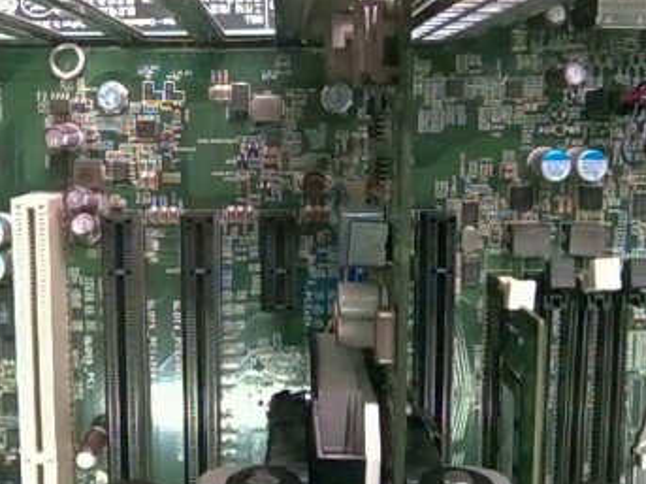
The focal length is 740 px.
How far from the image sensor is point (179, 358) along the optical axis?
0.199 meters

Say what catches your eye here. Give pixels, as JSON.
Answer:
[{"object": "gpu", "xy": [364, 287]}]

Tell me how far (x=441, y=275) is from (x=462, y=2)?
94 millimetres

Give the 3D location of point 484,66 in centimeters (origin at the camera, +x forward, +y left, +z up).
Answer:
(19.2, -4.2, 4.6)

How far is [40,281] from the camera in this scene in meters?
0.183

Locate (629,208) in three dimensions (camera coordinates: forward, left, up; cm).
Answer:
(20.0, -8.2, 0.9)

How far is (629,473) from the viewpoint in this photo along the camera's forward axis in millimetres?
212

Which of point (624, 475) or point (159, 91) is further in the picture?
point (624, 475)

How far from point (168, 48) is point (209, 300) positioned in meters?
0.067

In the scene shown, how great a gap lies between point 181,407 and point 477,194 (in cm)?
9.7

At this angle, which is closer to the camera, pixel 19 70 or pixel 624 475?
pixel 19 70

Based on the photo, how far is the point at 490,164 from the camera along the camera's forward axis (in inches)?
7.72

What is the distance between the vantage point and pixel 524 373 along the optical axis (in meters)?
0.182

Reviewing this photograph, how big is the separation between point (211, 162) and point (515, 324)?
8.7 cm

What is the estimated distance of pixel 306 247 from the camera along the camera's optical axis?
19.7cm

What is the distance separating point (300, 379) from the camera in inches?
7.98

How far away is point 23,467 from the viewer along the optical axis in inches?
7.50
